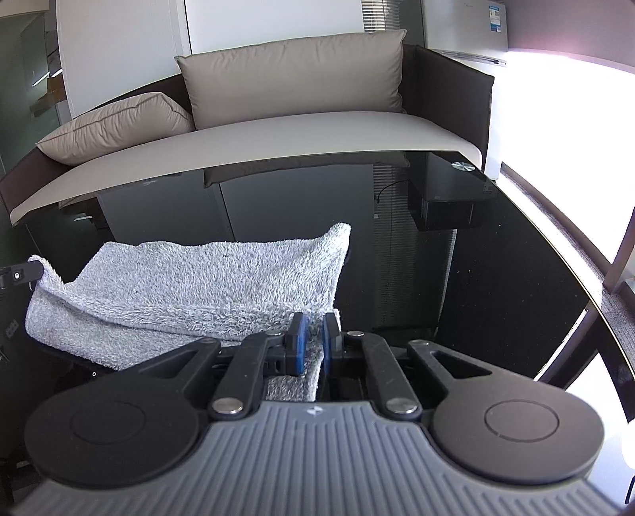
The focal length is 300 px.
Q: Of the spot at pixel column 358, row 456 and the spot at pixel column 174, row 330, which one is farther from the camera?
A) the spot at pixel column 174, row 330
B) the spot at pixel column 358, row 456
A: A
Q: Who's closer to the camera, the spot at pixel column 376, row 64 or the spot at pixel column 247, row 239?
A) the spot at pixel column 247, row 239
B) the spot at pixel column 376, row 64
A: A
Q: Which is farther from the spot the photo was taken from, the spot at pixel column 497, row 63 or the spot at pixel column 326, row 438?
A) the spot at pixel column 326, row 438
B) the spot at pixel column 497, row 63
A: B
Q: Distance of the spot at pixel column 326, row 438 relative to the spot at pixel column 358, row 456?
A: 0.8 cm
Q: Say the depth of the spot at pixel column 136, row 117.
A) 109.1 cm
B) 60.5 cm
A: A
